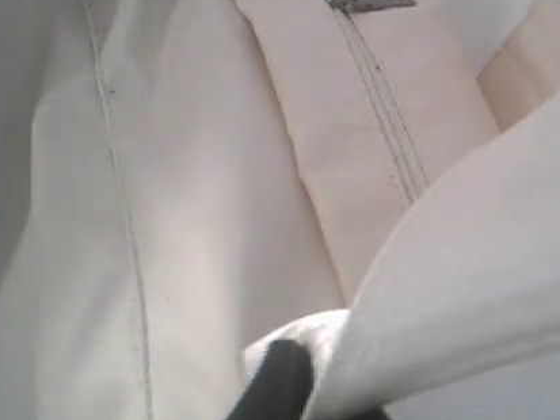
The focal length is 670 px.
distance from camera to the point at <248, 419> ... 0.09 metres
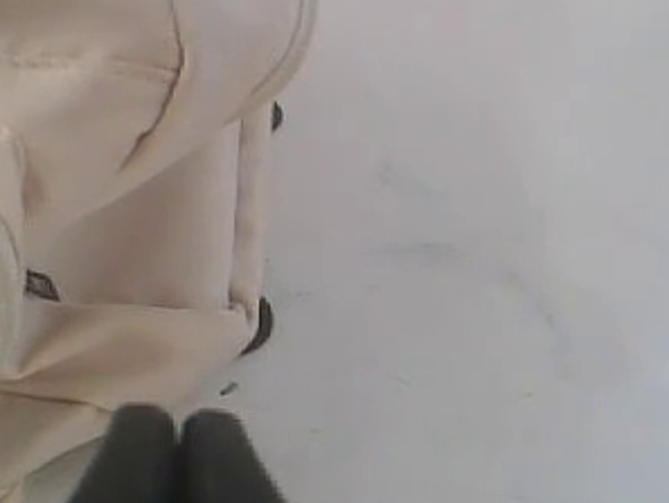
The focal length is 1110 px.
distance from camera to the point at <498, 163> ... 0.49 metres
